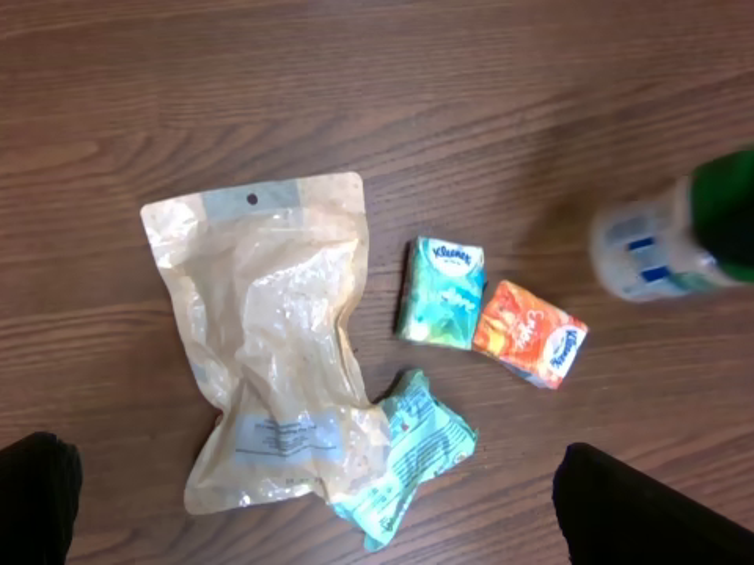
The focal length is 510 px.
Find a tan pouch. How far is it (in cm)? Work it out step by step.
Location: (272, 353)
Edges: (249, 185), (288, 498)
Apparent size = sqrt((288 - 249)^2 + (498 - 185)^2) = 315 px
Real size ≈ 21.4 cm
Distance from the camera = focal length * real size / apparent size = 510 * 21.4 / 315 = 34.6 cm
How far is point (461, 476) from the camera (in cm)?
38.5
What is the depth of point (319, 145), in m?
0.386
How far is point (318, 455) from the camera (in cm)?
33.0
